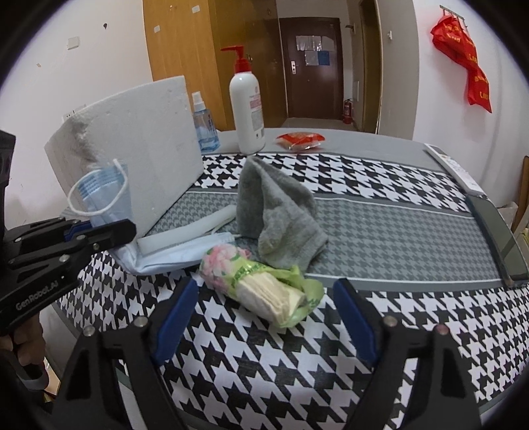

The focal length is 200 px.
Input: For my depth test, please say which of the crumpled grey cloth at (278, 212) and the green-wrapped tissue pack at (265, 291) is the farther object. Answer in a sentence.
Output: Ranking the crumpled grey cloth at (278, 212) and the green-wrapped tissue pack at (265, 291) by depth, the farther comes out as the crumpled grey cloth.
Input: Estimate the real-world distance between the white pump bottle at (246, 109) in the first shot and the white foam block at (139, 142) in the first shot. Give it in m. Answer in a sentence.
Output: The Euclidean distance from the white pump bottle at (246, 109) in the first shot to the white foam block at (139, 142) in the first shot measures 0.182 metres.
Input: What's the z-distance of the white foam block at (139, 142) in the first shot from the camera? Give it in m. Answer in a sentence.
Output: From the lens, the white foam block at (139, 142) in the first shot is about 0.175 metres away.
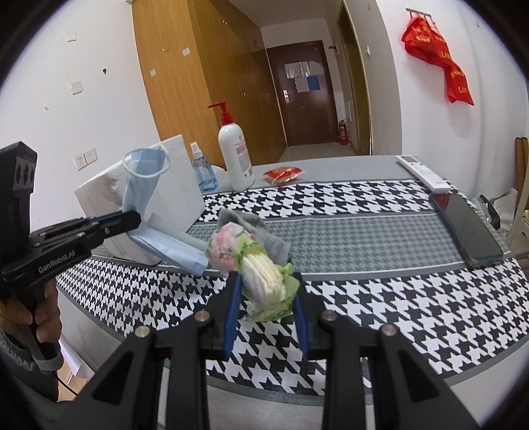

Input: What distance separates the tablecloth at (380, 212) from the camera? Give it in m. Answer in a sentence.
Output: The range from the camera to the tablecloth at (380, 212) is 0.270 metres.
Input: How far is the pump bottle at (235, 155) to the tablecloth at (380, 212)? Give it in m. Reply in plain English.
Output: Straight-line distance, the pump bottle at (235, 155) to the tablecloth at (380, 212): 0.291 metres.
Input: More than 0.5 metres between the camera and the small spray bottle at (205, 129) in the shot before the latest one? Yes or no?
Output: no
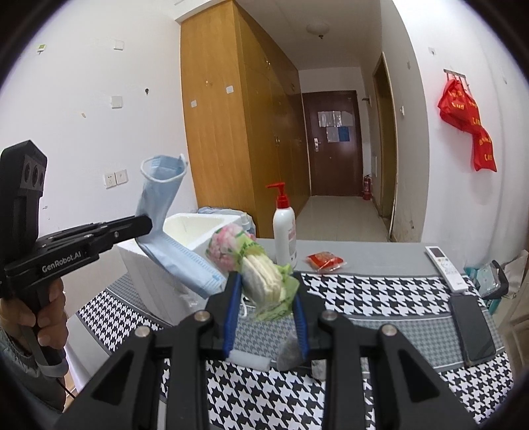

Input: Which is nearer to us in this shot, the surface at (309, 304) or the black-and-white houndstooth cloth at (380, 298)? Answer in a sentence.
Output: In this photo, of the surface at (309, 304) and the black-and-white houndstooth cloth at (380, 298), the one closer to the camera is the surface at (309, 304).
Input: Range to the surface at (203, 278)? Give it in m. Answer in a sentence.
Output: The surface at (203, 278) lies at roughly 0.182 metres from the camera.
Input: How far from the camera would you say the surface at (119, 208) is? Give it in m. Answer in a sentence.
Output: The distance between the camera and the surface at (119, 208) comes out to 1.061 metres.
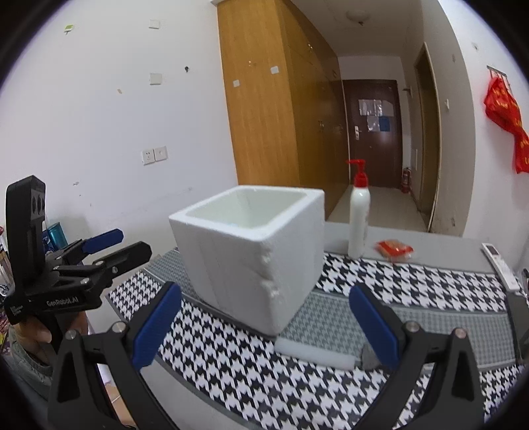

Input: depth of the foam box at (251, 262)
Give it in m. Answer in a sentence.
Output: Relative to the camera, the foam box at (251, 262) sits at a depth of 0.206 metres.
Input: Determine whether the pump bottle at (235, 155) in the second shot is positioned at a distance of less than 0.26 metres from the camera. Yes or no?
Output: no
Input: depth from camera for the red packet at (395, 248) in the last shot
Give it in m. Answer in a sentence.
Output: Looking through the camera, the red packet at (395, 248) in the last shot is about 0.360 metres away.
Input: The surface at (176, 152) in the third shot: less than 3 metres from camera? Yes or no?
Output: yes
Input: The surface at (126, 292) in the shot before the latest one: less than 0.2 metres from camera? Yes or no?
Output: no
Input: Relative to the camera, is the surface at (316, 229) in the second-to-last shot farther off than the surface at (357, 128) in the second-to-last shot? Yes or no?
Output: no
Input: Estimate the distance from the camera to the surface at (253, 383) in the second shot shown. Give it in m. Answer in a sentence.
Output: The camera sees the surface at (253, 383) in the second shot shown at a depth of 0.125 metres.
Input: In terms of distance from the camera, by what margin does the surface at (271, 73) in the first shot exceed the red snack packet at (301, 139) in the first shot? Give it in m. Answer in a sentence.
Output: The extra depth of the surface at (271, 73) in the first shot over the red snack packet at (301, 139) in the first shot is 1.901 metres.
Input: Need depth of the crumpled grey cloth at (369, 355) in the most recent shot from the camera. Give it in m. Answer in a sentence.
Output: The distance from the camera to the crumpled grey cloth at (369, 355) in the most recent shot is 0.192 metres.
